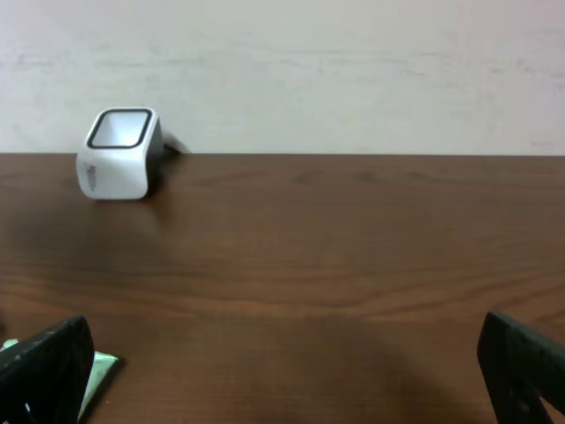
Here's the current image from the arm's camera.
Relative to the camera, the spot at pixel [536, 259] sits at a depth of 0.383 m.
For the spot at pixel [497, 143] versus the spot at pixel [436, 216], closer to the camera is the spot at pixel [436, 216].
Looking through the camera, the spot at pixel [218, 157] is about 0.611 m away.
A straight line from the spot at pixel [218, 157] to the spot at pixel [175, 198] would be 0.138 m long.
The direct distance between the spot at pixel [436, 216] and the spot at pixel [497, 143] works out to 0.242 m.
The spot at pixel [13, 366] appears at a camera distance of 0.069 m.
